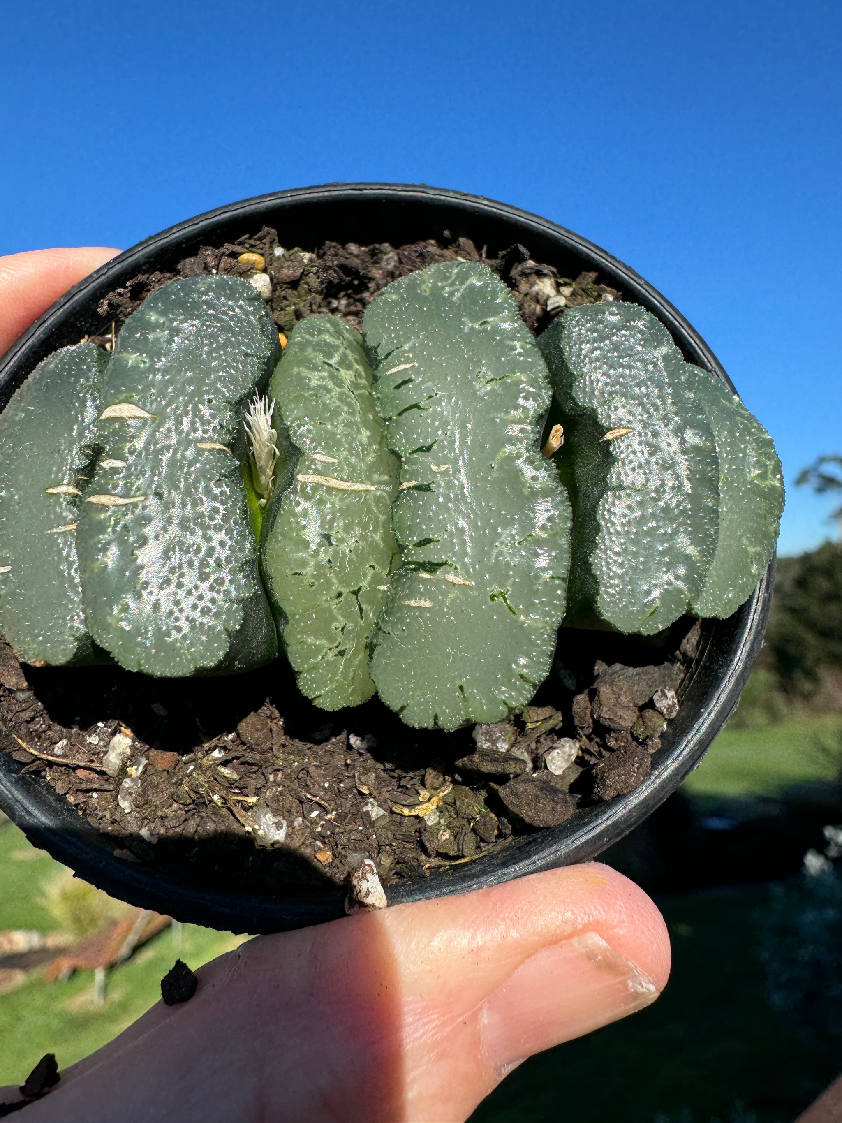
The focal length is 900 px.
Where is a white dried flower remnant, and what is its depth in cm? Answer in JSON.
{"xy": [262, 445], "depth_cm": 8.9}
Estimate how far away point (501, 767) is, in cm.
9.5
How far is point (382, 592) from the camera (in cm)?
8.7
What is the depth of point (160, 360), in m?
0.086
